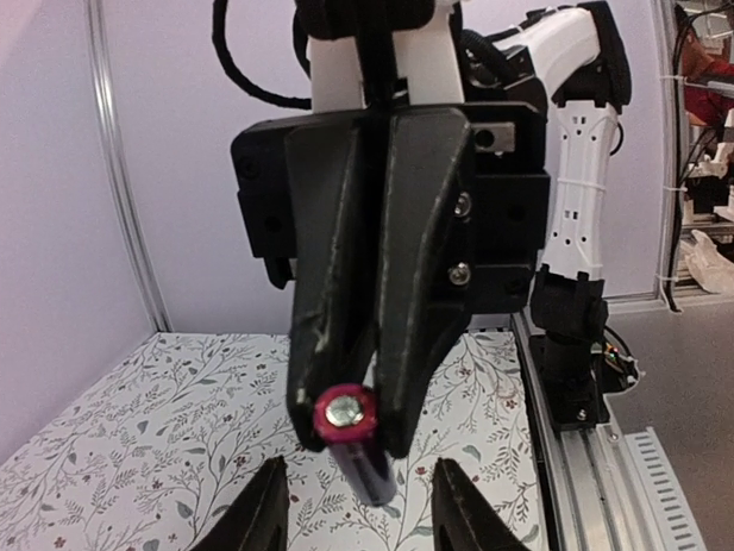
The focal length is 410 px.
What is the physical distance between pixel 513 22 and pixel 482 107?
1.817ft

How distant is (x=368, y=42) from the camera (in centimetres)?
9.6

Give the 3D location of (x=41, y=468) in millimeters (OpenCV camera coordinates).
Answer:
(-451, 271, 394)

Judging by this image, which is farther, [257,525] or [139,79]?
[139,79]

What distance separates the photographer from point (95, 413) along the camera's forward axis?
0.52m

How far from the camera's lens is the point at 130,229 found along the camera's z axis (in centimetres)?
75.1

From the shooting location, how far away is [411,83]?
106 millimetres

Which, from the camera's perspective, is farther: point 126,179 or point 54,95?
point 126,179

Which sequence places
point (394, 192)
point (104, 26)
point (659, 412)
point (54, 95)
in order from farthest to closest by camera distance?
point (104, 26), point (54, 95), point (659, 412), point (394, 192)

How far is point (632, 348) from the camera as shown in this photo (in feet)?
1.63

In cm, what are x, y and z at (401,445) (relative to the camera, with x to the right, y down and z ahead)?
(0.6, 2.7, 6.1)

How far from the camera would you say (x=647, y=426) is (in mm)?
357

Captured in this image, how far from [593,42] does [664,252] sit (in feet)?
1.44

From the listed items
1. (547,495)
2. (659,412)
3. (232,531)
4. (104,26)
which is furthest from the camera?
(104,26)

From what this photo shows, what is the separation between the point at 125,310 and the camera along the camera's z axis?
735mm

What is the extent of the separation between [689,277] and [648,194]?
229mm

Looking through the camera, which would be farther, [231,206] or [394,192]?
[231,206]

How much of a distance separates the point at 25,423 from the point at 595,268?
32.63 inches

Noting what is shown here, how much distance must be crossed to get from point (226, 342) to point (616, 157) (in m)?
0.75

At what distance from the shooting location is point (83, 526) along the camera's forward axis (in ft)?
1.03

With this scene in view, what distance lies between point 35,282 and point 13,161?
208 millimetres

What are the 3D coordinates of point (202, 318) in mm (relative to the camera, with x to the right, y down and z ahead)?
(-347, 91, 810)

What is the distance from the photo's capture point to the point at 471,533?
0.06 meters
